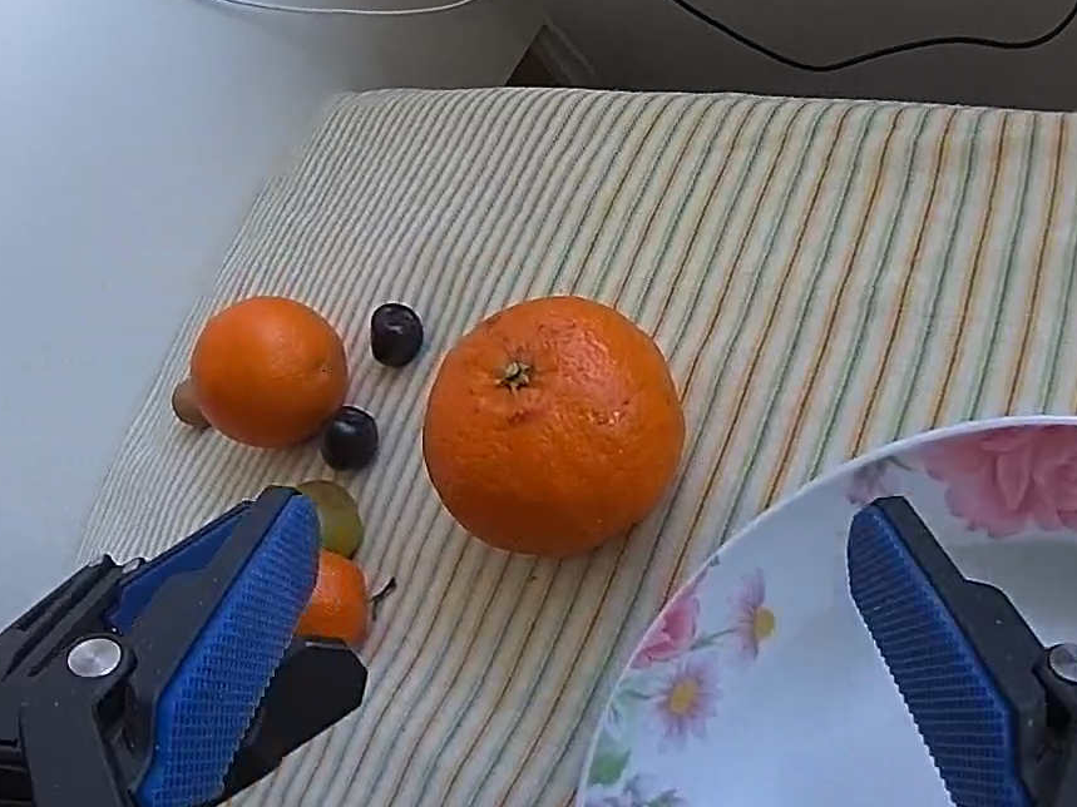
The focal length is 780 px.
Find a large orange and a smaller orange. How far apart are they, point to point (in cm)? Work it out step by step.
Large orange: pixel (556, 422), depth ~ 18.8 cm
Smaller orange: pixel (339, 603), depth ~ 23.7 cm
Gap in the image plane ~ 10.4 cm
Depth gap = 23.7 - 18.8 = 4.9 cm
Total distance = sqrt(gap in the image plane**2 + depth gap**2) = sqrt(10.4**2 + 4.9**2) = 11.5 cm
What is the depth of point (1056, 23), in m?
0.361
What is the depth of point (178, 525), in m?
0.340
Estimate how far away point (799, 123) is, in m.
0.260
